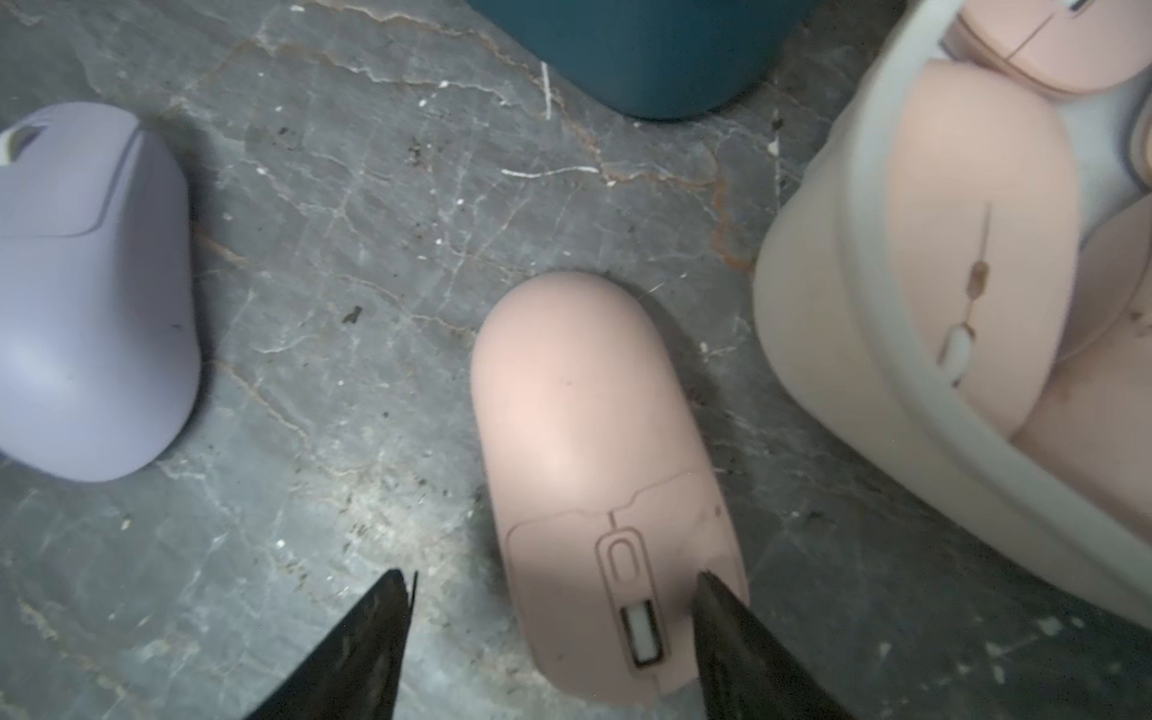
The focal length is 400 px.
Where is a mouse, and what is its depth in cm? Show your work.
Position in the image: (98, 323)
Edge pixels: (100, 104), (100, 480)
Size in pixels = 480 - 104 = 376 px
True size ≈ 10.8 cm
Depth = focal length × true size / size in pixels = 400 × 10.8 / 376 = 11.5 cm
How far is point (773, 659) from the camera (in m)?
0.067
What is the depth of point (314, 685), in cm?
6.3
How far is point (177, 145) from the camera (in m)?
0.143
